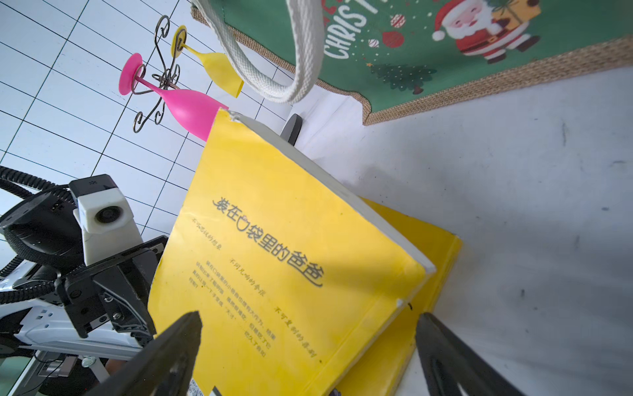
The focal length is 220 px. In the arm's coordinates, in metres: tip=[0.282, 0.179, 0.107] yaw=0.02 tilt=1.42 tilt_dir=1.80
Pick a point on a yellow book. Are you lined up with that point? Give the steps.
Yellow book: at (297, 274)
Going straight down, the gripper lands at: (348, 337)
Error right in the image ≈ -0.009 m
Error up in the image ≈ 0.026 m
Image right, in the arm's axes = (cos(yaw), sin(yaw)) = (cos(0.02), sin(0.02)) = (1.000, 0.020)
Image up, in the arm's axes = (-sin(yaw), cos(yaw)) = (-0.020, 1.000)
Move = error right * image right + error up * image up = -0.009 * (1.000, 0.020) + 0.026 * (-0.020, 1.000) = (-0.010, 0.026) m
New position = tip + move = (0.282, 0.179) + (-0.010, 0.026) = (0.272, 0.205) m
Length of the move = sqrt((-0.010)^2 + 0.026^2) = 0.028 m
Lined up (within 0.02 m)? 0.028 >= 0.02, so no
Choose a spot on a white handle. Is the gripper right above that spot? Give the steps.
White handle: at (306, 19)
Going straight down, the gripper lands at: (348, 337)
Error right in the image ≈ 0.071 m (as if seen from straight overhead; perspective puts the point's pixel left of the landing spot)
Error up in the image ≈ 0.100 m
Image right, in the arm's axes = (cos(yaw), sin(yaw)) = (cos(0.02), sin(0.02)) = (1.000, 0.020)
Image up, in the arm's axes = (-sin(yaw), cos(yaw)) = (-0.020, 1.000)
Move = error right * image right + error up * image up = 0.071 * (1.000, 0.020) + 0.100 * (-0.020, 1.000) = (0.069, 0.101) m
New position = tip + move = (0.282, 0.179) + (0.069, 0.101) = (0.351, 0.280) m
Length of the move = sqrt(0.069^2 + 0.101^2) = 0.122 m
Lined up (within 0.02 m)? 0.122 >= 0.02, so no
